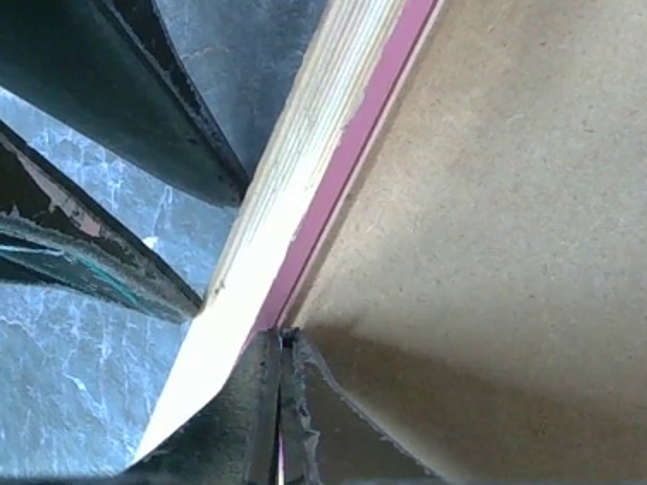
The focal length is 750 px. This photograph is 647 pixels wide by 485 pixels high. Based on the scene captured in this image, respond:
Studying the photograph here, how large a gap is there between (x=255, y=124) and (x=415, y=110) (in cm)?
5.3

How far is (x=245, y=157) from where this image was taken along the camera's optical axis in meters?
0.174

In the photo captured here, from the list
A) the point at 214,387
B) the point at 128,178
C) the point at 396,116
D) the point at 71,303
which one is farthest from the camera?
the point at 71,303

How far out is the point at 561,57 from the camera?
11.2cm

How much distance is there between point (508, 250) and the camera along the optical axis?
0.396ft

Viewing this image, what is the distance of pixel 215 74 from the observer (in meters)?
0.178

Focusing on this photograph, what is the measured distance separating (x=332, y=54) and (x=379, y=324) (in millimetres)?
49

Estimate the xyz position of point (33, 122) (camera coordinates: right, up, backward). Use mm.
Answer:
(-93, 39, -236)

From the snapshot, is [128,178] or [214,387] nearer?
[214,387]

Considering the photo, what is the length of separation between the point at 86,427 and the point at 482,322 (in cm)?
15.9

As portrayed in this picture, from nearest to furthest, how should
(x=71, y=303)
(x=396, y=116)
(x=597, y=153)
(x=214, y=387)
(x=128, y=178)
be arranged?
1. (x=597, y=153)
2. (x=396, y=116)
3. (x=214, y=387)
4. (x=128, y=178)
5. (x=71, y=303)

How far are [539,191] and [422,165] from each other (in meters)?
0.021

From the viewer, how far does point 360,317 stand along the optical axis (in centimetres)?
14.1

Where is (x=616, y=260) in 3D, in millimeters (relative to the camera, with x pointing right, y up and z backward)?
(43, -3, -111)

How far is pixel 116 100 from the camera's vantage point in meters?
0.147

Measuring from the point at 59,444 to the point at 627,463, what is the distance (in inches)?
7.80

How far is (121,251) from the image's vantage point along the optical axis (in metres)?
0.133

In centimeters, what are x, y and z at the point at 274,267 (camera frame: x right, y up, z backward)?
(-0.9, -0.5, -14.2)

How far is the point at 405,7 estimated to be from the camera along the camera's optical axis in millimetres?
119

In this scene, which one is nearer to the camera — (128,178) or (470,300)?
(470,300)

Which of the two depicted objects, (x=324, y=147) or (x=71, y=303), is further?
(x=71, y=303)

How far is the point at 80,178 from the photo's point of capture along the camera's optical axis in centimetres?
22.5
